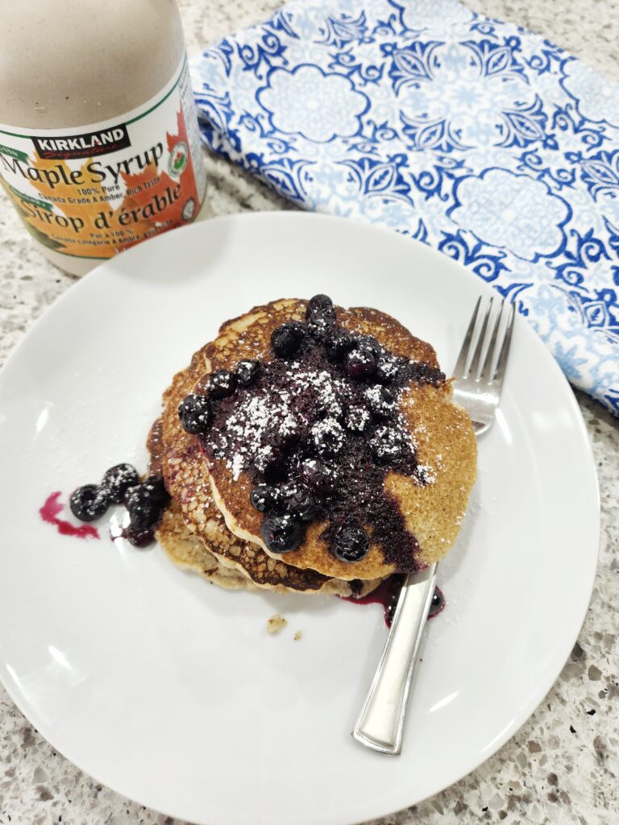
The golden brown pancake seen at <411, 492>: how wide? Tell me briefly.
That'd be about 12.4 centimetres.
So how long's the metal fork? Tell me briefly.
It comes to about 17.5 centimetres.
Distance between the fork handle seen at <397, 666> and the metal fork seen at <421, 586> please
Tell me briefly.
Roughly 3.2 centimetres in a straight line.
